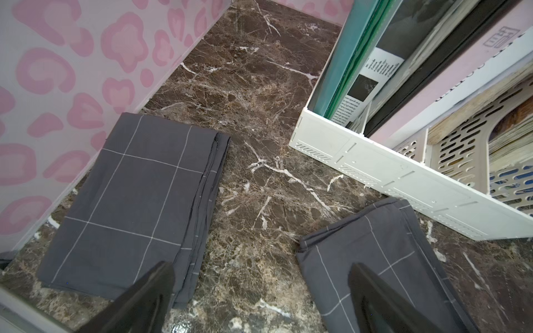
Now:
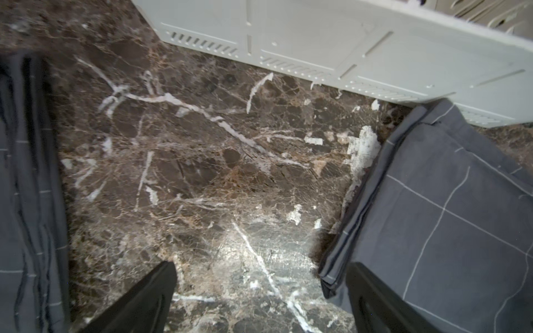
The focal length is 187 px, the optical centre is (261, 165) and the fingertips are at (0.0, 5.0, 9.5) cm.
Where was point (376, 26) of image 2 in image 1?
[407, 167]
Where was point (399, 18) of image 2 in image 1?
[418, 167]
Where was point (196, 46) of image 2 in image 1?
[306, 152]
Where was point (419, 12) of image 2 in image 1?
[426, 167]
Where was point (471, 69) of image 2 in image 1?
[452, 196]
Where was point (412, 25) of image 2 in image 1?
[423, 171]
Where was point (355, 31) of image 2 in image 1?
[397, 167]
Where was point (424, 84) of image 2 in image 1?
[430, 200]
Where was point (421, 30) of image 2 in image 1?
[427, 174]
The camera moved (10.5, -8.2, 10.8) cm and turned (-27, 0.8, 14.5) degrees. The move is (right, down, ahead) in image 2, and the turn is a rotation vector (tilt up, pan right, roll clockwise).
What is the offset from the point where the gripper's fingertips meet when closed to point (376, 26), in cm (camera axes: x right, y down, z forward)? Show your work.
Match in image 1: (407, 167)
Lens distortion: small
With the camera's turn undone = (407, 167) rotated by (27, -0.8, -14.5) degrees = (410, 28)
Parallax in x = 410 - 376 = 34 px
Pixels from centre = 410 - 261 = 149 px
Depth = (focal length · move right - pixels from centre · move ahead) / parallax = (187 · 10.5 - 149 · 10.8) / 34 = (1963.5 - 1609.2) / 34 = 354.3 / 34 = 10.4 cm
Right of the camera ≈ 6.5 cm
Down from the camera ≈ -7.3 cm
From the fingertips = (right, down, depth) - fingertips = (6.5, -7.3, 10.4) - (0.0, 5.0, 9.5) = (6.5, -12.3, 0.9) cm
Is that point where the fingertips would close? no
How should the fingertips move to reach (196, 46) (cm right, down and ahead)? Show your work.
Match in image 1: (306, 152)
Lens distortion: small
With the camera's turn undone = (306, 152) rotated by (27, -0.8, -14.5) degrees = (293, 40)
Parallax in x = 293 - 196 = 97 px
Pixels from centre = 293 - 261 = 32 px
Depth = (focal length · move right - pixels from centre · move ahead) / parallax = (187 · 10.5 - 32 · 10.8) / 97 = (1963.5 - 345.6) / 97 = 1617.9 / 97 = 16.7 cm
Right of the camera ≈ -5.8 cm
Down from the camera ≈ -10.0 cm
From the fingertips = (right, down, depth) - fingertips = (-5.8, -10.0, 16.7) - (0.0, 5.0, 9.5) = (-5.8, -15.0, 7.2) cm
Is that point where the fingertips would close? no
